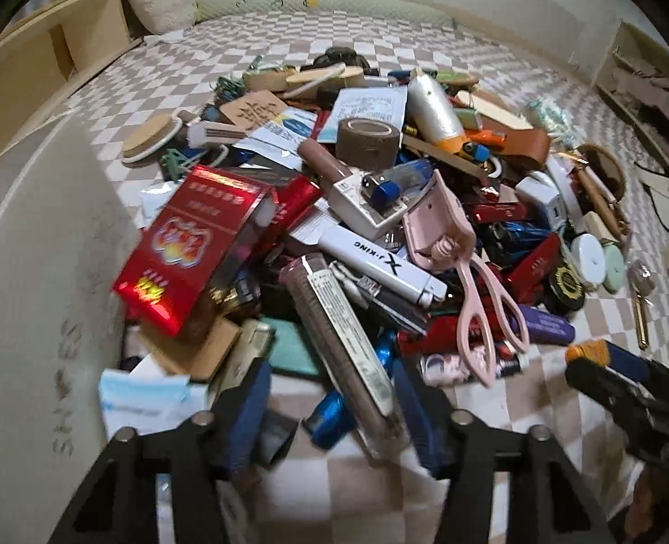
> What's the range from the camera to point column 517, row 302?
Maybe 16.9 centimeters.
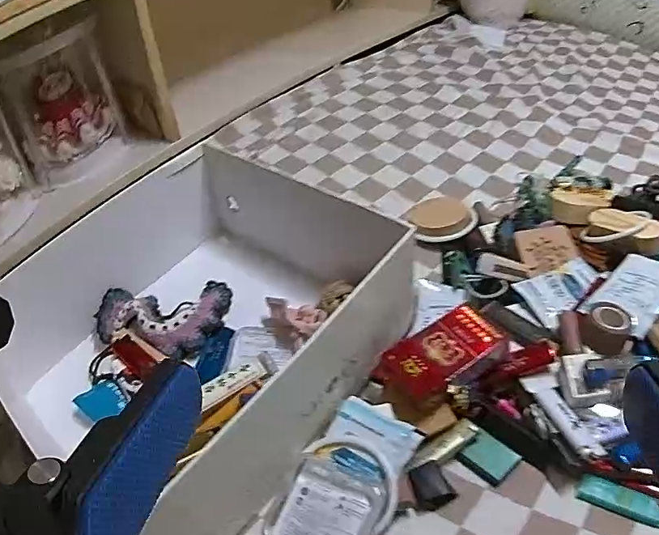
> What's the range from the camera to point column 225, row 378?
Maybe 38.3 centimeters.
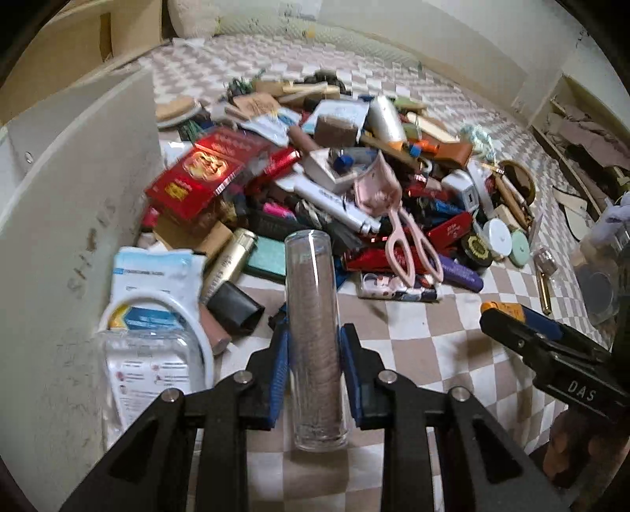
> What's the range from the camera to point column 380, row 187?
Maybe 18.5 centimeters.
